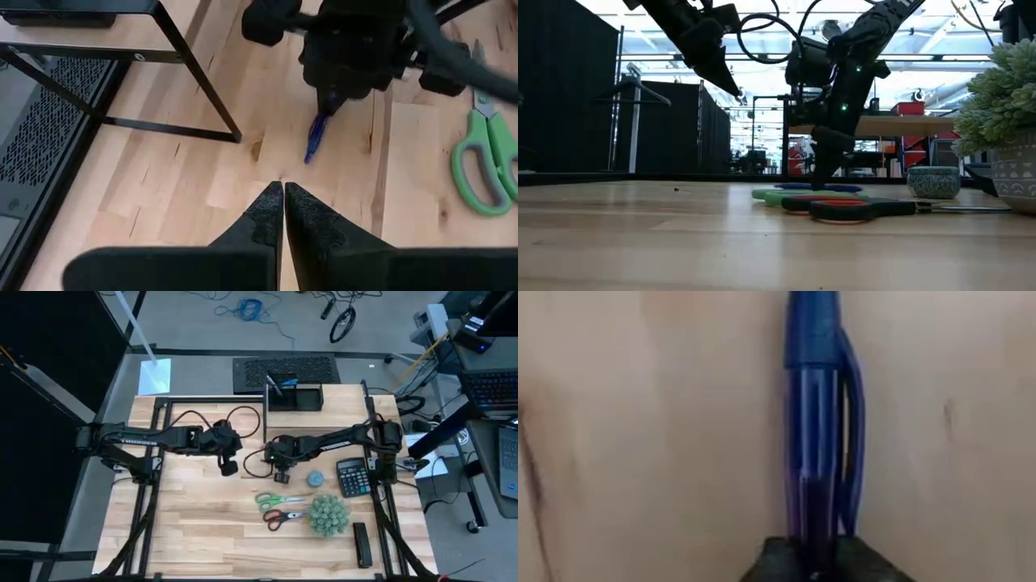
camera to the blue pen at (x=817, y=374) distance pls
Around 4.1 inches
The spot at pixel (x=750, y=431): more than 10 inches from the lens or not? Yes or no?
No
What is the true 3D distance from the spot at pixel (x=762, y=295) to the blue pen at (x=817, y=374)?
Around 0.8 inches
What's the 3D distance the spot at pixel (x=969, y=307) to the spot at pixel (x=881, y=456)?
Around 1.4 inches
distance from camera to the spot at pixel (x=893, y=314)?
Around 4.6 inches
